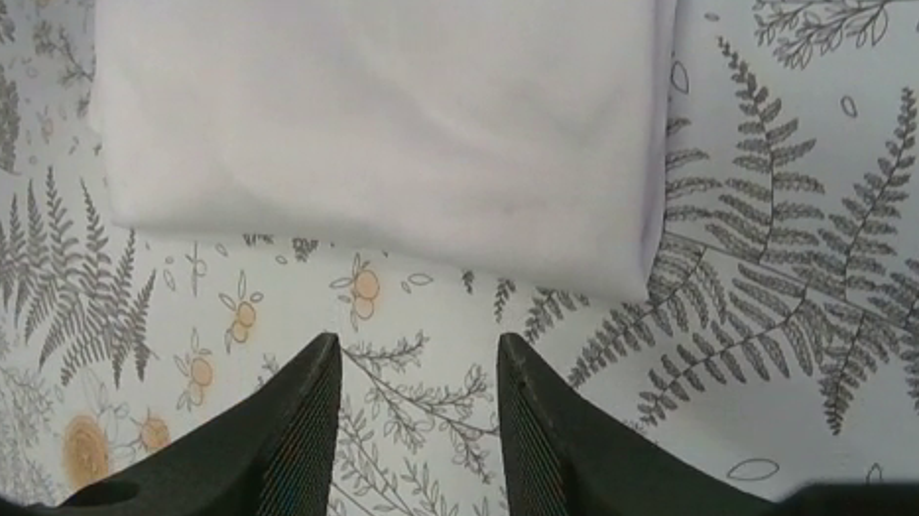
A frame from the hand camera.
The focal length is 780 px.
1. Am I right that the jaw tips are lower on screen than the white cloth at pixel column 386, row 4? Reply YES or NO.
YES
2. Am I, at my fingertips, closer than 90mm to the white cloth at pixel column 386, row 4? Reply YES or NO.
NO
